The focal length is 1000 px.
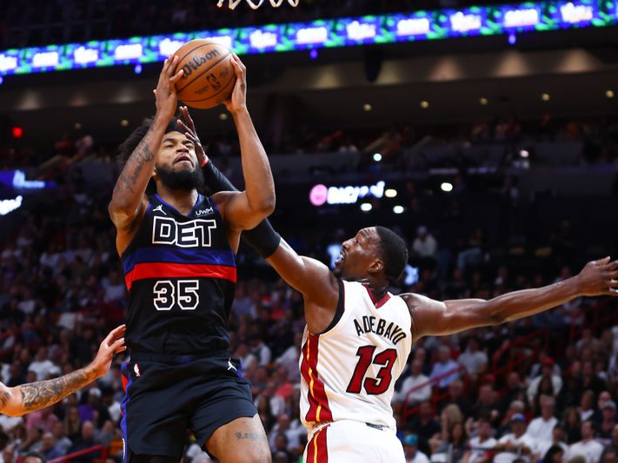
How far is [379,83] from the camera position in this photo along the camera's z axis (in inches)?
995

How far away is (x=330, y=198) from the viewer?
21.3m

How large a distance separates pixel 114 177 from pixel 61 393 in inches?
793

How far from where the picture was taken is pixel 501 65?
79.4ft

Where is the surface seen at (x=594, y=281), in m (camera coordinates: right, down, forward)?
(1.55, 0.27, 5.42)

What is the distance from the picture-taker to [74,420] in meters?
15.1

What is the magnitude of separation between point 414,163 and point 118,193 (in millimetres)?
17189

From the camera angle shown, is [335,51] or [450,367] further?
[335,51]

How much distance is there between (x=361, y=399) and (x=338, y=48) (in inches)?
766

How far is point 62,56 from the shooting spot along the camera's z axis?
24679 millimetres

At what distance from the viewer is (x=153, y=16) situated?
2604cm

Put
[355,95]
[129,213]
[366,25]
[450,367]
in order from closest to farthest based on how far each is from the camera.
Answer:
1. [129,213]
2. [450,367]
3. [366,25]
4. [355,95]

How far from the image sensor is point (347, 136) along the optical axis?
93.6ft

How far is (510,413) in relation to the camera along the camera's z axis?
1253cm

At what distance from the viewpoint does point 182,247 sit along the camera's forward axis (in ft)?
16.6

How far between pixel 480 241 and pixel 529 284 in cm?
197

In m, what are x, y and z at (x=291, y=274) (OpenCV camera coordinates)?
(-0.09, 0.23, 5.37)

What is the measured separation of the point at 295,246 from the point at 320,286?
50.4 feet

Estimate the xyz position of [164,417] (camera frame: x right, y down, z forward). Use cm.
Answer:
(-70, 91, 485)

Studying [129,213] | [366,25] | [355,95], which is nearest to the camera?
[129,213]

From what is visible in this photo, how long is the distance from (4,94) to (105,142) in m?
3.66

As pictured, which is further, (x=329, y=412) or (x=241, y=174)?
(x=241, y=174)

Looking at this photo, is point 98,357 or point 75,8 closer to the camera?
point 98,357
